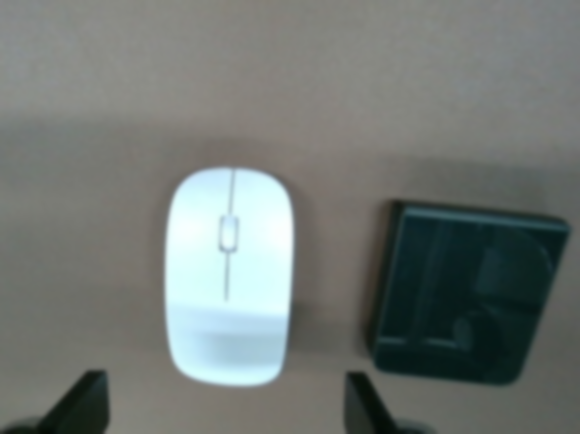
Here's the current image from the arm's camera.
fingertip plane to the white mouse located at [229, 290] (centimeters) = 1.4
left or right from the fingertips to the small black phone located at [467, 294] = right
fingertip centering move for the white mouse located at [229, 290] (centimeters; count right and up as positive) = (0.1, 4.0)
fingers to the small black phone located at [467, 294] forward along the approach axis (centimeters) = 1.8
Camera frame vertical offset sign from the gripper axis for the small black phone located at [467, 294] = up
